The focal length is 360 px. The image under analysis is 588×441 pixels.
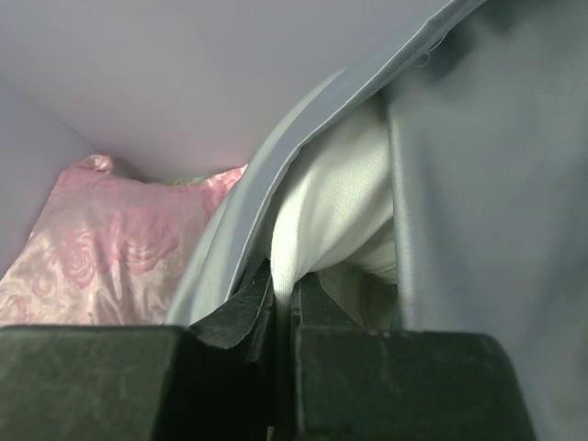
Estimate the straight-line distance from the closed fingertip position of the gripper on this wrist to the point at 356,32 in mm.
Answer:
464

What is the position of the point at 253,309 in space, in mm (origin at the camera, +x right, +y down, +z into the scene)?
(-12, 22, 89)

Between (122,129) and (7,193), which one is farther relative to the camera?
(122,129)

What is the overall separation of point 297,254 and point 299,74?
54.4 centimetres

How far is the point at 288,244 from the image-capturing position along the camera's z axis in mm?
108

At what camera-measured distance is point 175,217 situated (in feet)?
2.45

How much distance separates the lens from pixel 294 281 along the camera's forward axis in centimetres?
10.8

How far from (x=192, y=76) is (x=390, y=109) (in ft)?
1.92

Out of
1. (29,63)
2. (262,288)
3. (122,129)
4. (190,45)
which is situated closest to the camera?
(262,288)

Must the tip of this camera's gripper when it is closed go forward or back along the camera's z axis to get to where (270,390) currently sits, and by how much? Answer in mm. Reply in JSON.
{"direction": "back", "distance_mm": 67}

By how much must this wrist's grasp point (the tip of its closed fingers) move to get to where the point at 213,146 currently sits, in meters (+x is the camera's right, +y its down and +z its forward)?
(-0.192, -0.180, 0.660)

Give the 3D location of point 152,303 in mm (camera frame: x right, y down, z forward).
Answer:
(-283, 162, 685)

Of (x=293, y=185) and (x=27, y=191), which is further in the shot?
(x=27, y=191)

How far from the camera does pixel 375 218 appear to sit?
0.13 m

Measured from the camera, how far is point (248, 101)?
66.7 cm

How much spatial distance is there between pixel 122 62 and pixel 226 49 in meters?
0.20

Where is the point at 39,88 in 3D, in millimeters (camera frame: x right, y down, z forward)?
(-526, -261, 715)

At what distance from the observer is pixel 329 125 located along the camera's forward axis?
123 millimetres

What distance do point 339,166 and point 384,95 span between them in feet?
0.11

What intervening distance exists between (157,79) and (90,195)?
27.7cm

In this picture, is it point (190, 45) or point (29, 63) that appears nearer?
point (190, 45)

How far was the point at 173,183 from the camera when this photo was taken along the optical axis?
3.102 ft

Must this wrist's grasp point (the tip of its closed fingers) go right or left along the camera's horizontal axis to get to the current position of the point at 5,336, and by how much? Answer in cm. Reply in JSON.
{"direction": "left", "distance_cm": 2.2}

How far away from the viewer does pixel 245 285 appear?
111mm

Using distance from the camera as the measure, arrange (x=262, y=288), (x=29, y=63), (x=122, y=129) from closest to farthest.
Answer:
1. (x=262, y=288)
2. (x=29, y=63)
3. (x=122, y=129)

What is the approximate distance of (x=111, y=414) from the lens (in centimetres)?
2.9

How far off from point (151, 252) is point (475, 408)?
732mm
